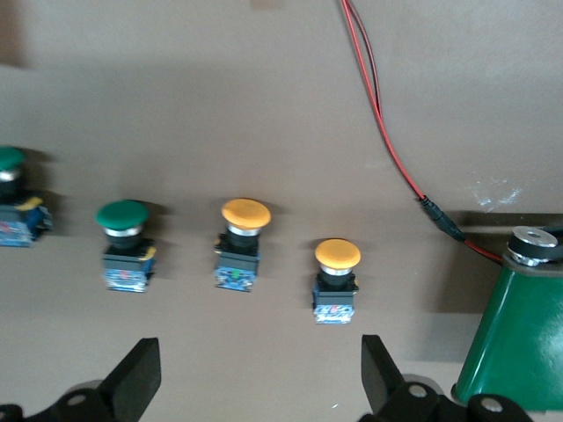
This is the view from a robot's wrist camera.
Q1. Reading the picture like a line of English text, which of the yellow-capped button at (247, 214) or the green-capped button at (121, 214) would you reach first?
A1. the green-capped button

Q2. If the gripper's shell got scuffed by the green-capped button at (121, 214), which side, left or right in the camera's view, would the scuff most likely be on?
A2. left

